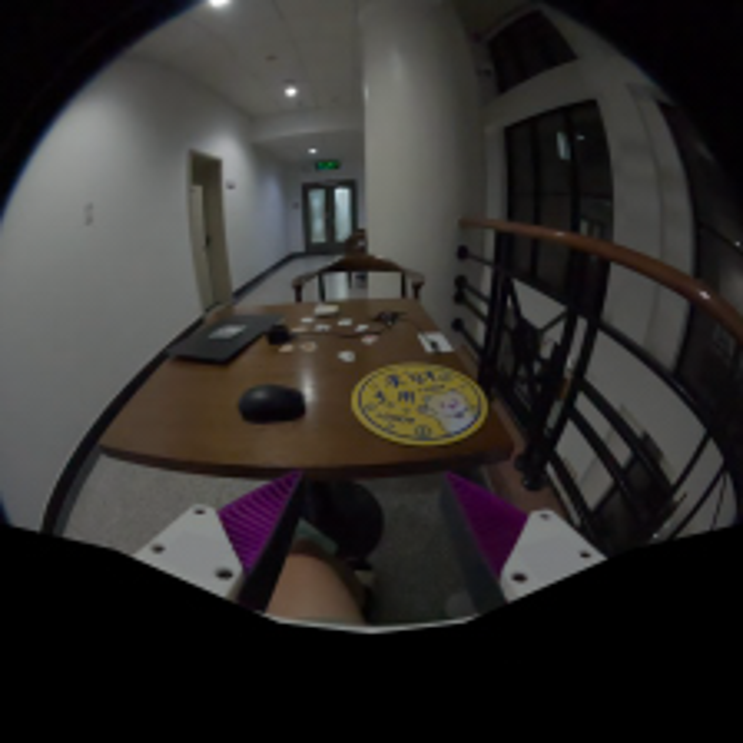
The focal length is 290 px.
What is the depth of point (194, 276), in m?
2.646
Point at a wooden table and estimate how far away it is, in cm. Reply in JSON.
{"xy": [200, 426], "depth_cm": 40.4}
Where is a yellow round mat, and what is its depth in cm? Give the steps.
Location: (419, 406)
Opposite edges: (353, 404), (485, 404)
Size in pixels = 485 - 353 = 132 px
Actual size ~ 21.4 cm
Depth = focal length * actual size / size in pixels = 290 * 21.4 / 132 = 47.0 cm
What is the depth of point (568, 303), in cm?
72.0
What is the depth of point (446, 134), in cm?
124.3
